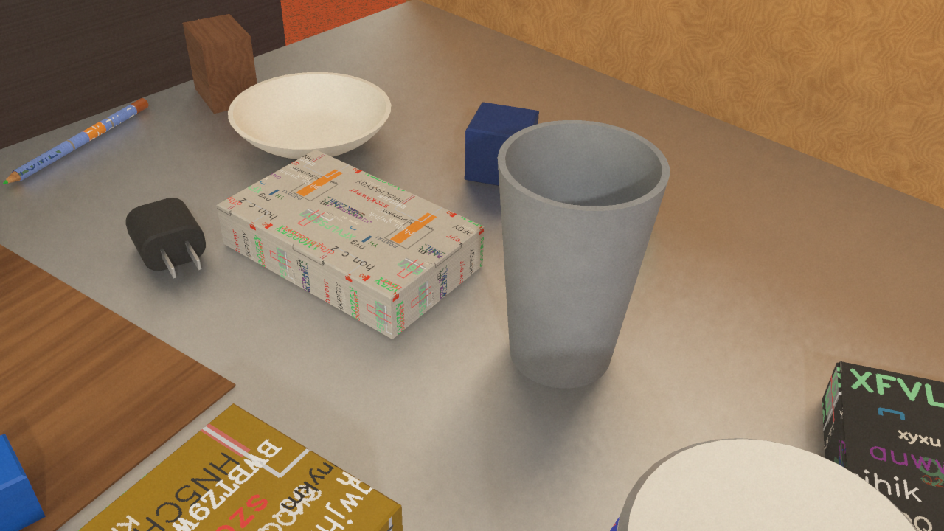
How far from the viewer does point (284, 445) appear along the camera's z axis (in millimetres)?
264

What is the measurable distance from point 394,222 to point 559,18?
281 mm

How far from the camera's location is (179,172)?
20.43 inches

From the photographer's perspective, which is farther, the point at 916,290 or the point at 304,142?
the point at 304,142

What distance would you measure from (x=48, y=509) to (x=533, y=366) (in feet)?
0.663

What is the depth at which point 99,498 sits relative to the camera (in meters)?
0.336

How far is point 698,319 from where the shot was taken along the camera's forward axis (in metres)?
0.426

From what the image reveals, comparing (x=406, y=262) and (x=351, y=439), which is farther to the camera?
(x=406, y=262)

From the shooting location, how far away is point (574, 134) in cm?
36.8

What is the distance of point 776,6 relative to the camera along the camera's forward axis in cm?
52.3

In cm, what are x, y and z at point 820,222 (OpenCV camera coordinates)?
(19.9, -2.5, 49.4)

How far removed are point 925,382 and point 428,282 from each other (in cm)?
22.1

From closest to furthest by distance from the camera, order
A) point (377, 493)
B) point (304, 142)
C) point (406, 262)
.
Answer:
point (377, 493), point (406, 262), point (304, 142)

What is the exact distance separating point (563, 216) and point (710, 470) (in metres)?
0.139

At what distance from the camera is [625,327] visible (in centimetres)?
42.0

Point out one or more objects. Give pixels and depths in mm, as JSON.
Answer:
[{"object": "box", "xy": [353, 240], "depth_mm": 426}, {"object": "bowl", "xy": [310, 113], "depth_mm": 570}]

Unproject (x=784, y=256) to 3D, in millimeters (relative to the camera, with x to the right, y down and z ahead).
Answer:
(169, -5, 468)

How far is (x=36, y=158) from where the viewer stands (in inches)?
20.20
